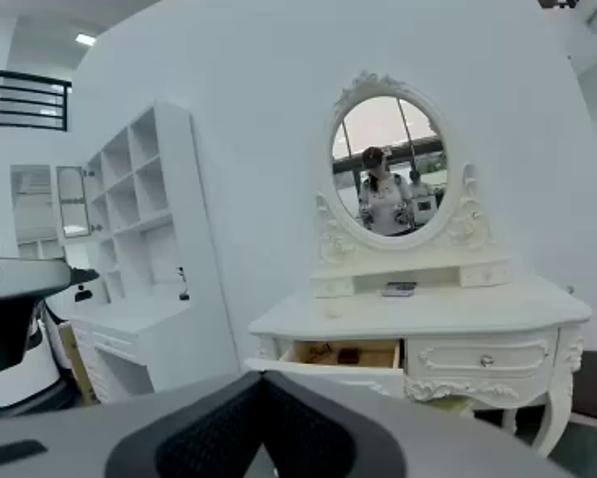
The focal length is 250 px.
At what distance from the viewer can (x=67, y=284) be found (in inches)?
5.94

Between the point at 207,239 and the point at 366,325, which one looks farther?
the point at 207,239

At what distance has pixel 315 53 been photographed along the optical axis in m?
0.995

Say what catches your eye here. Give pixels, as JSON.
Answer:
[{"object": "oval mirror", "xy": [389, 163]}]

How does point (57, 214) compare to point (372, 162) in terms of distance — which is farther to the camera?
point (57, 214)

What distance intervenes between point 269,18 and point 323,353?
1.565 m

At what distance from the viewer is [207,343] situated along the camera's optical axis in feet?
4.025

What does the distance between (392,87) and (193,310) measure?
1359mm

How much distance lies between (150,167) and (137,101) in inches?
32.78

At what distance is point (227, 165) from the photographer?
1.267 m

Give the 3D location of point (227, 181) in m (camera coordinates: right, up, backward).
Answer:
(-0.380, 0.314, -1.282)

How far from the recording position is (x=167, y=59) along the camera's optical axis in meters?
1.354

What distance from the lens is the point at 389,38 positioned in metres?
0.865

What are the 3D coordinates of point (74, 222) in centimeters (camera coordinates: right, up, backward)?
(-162.5, 13.7, -136.2)

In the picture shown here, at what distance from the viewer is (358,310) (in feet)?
2.534

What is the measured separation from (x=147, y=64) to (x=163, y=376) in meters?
2.116

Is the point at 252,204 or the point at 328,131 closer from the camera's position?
the point at 328,131

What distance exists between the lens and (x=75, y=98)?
2.049 meters
